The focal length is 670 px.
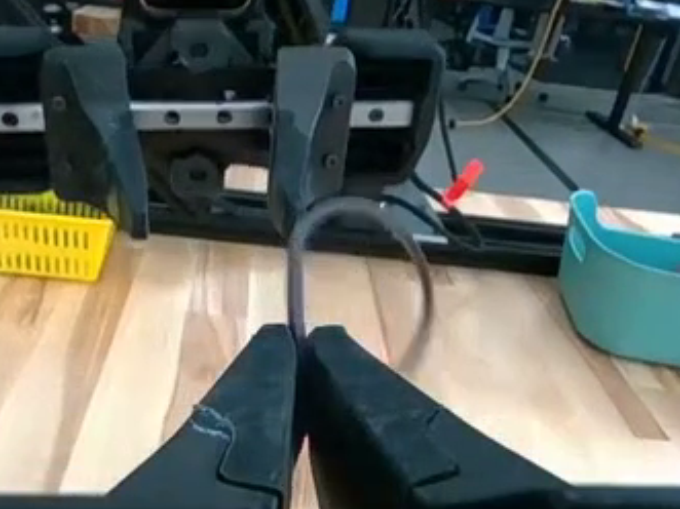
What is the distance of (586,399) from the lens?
0.463 m

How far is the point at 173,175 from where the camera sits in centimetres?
26.0

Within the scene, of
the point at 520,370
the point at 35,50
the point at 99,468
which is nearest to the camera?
the point at 35,50

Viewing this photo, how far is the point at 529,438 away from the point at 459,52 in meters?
4.066

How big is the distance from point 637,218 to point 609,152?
10.637 feet

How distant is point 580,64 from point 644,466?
4279 millimetres

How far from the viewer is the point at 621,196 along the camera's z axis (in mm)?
3211

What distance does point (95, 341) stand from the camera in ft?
1.373

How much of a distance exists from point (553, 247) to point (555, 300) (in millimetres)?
71

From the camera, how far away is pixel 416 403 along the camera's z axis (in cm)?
7.9

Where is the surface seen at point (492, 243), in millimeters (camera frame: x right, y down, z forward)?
(132, -10, 618)

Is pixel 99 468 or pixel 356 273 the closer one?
pixel 99 468

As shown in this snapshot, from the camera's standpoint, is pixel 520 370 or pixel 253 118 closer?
pixel 253 118

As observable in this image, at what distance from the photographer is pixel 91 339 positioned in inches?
16.53

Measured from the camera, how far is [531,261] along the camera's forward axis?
24.10 inches

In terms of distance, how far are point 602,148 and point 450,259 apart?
357.6cm

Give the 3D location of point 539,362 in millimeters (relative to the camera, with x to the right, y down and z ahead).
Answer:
(137, 75, 494)

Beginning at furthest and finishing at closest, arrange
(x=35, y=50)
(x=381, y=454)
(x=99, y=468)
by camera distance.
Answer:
(x=99, y=468), (x=35, y=50), (x=381, y=454)

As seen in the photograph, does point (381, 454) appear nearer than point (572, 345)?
Yes

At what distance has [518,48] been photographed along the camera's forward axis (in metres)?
4.125

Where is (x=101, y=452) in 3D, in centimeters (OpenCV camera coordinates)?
(-12.5, 10.4, 33.8)

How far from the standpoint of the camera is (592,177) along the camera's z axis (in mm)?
3395

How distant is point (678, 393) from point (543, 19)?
369.7cm
